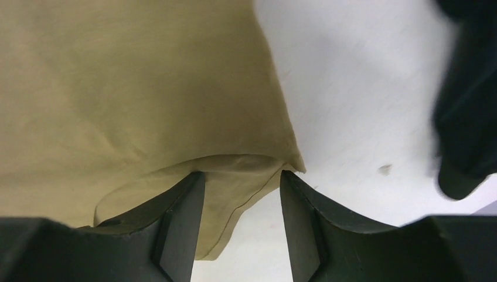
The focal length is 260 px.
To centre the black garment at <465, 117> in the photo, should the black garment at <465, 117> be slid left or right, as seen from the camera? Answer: Left
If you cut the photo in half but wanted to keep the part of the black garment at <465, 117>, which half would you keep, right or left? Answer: Right
